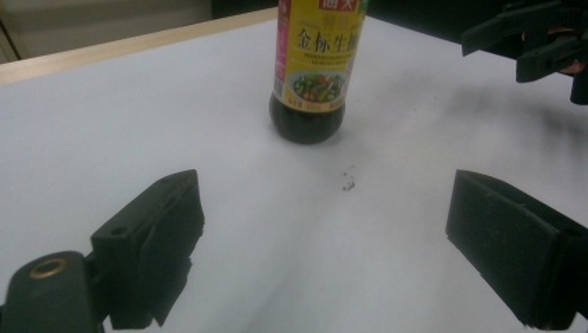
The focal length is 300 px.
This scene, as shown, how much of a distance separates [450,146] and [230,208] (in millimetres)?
215

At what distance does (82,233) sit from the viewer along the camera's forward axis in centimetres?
17.6

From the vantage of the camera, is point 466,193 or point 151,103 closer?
point 466,193

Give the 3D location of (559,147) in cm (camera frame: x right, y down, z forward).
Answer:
(27.3, -2.0, 30.7)

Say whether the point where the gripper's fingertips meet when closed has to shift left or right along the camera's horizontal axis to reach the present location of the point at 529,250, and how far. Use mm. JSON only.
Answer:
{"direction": "right", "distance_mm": 43}

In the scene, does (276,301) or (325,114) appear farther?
(325,114)

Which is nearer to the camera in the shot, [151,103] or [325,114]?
[325,114]

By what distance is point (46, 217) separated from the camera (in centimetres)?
18.1

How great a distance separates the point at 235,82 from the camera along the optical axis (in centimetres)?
33.3

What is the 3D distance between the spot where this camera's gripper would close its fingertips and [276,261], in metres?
0.081

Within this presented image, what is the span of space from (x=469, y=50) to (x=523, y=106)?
12.6 centimetres

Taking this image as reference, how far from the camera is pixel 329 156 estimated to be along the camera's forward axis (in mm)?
255

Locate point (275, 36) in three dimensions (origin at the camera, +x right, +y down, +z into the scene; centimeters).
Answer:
(-2.9, -19.8, 45.8)

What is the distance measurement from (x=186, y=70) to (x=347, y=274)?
0.288 meters

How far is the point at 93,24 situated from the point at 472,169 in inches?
62.83

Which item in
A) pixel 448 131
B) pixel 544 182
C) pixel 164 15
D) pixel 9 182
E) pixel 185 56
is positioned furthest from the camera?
pixel 164 15

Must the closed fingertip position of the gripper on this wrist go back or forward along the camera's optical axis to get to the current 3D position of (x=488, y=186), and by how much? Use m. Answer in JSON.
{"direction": "back", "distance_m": 0.035}

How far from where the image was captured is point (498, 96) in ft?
1.258

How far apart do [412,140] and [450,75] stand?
0.648 feet

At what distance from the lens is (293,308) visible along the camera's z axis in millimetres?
157

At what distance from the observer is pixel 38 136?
0.768ft

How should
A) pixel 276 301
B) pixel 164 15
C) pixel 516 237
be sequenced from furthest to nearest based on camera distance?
pixel 164 15 > pixel 276 301 > pixel 516 237

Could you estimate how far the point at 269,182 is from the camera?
0.224 m

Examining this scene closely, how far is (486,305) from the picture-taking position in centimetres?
16.9

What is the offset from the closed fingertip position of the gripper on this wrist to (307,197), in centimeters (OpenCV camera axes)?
(0.0, 1.5, 10.3)

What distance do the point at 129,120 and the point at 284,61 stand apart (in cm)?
14.9

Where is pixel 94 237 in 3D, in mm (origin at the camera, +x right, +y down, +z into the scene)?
(-39, 14, 59)
